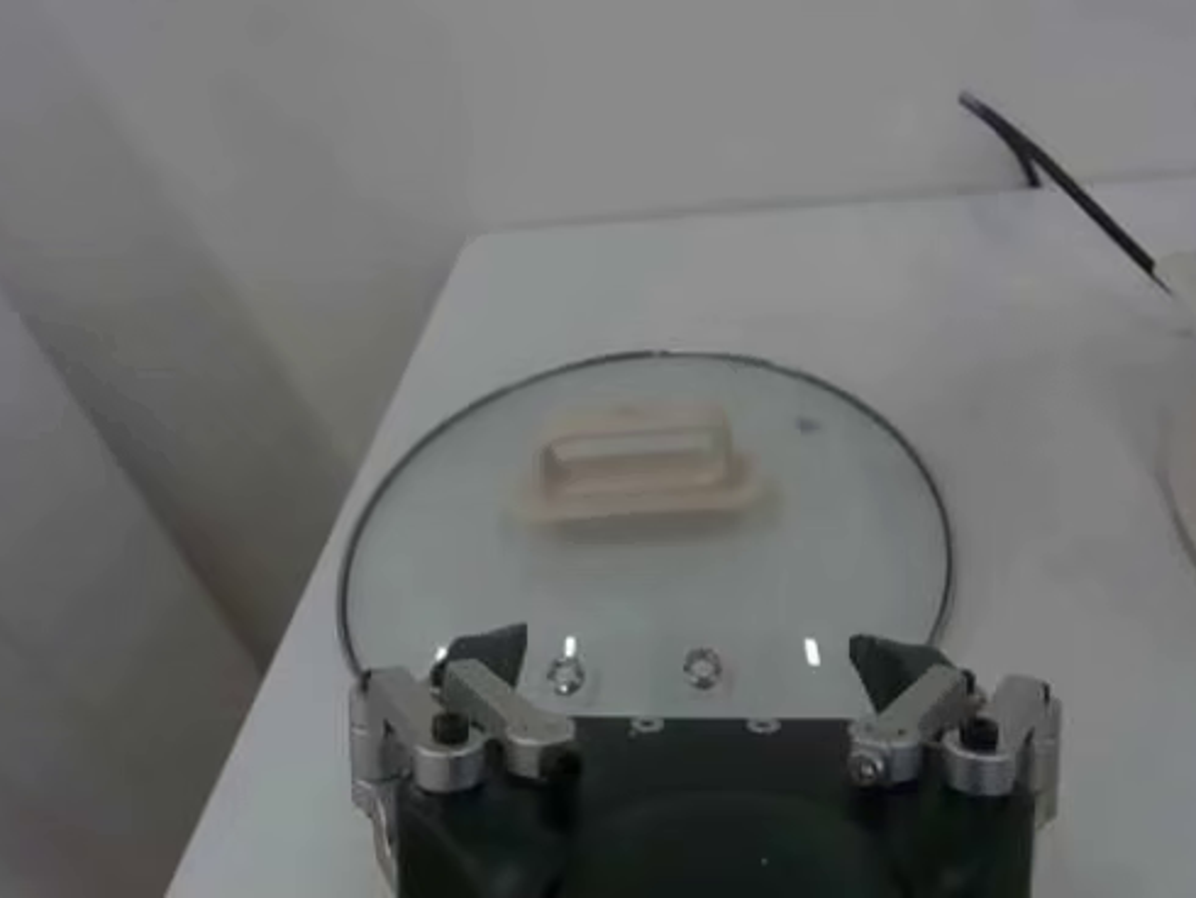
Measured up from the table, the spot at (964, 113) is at 55 millimeters.
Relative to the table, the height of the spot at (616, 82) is 101 millimeters.
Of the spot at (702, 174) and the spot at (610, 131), the spot at (610, 131) is higher.
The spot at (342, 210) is 29 millimeters above the table.
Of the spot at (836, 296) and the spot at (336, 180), the spot at (836, 296) is lower.
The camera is 271 millimeters above the table.
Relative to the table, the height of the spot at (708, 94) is 86 millimeters.
